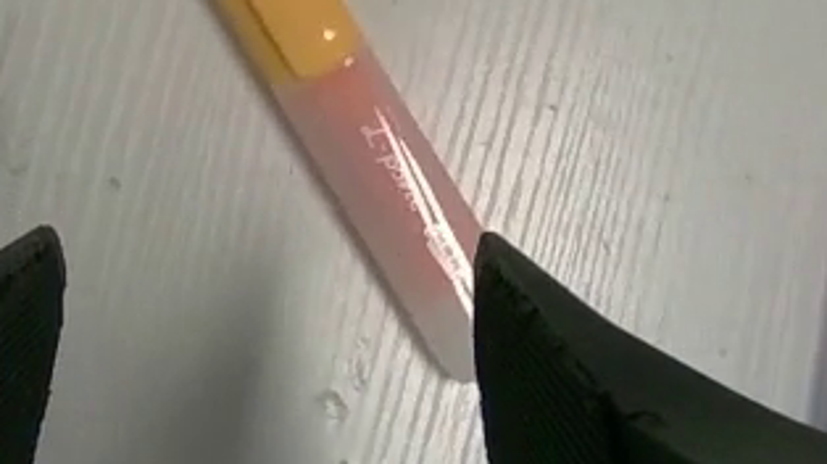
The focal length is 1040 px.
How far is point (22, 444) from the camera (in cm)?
13.0
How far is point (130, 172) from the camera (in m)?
0.230
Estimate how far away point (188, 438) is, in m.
0.222
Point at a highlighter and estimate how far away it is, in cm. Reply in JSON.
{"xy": [280, 6], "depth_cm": 22.2}
